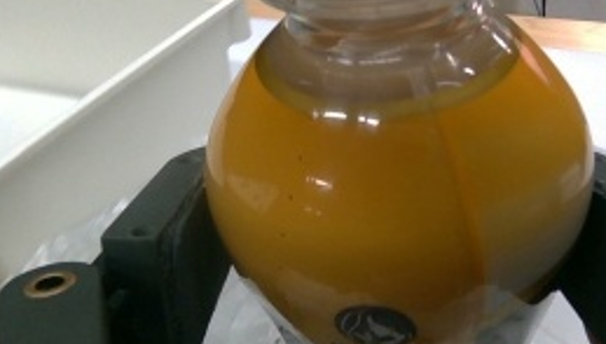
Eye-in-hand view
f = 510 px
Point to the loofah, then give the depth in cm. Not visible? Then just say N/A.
N/A
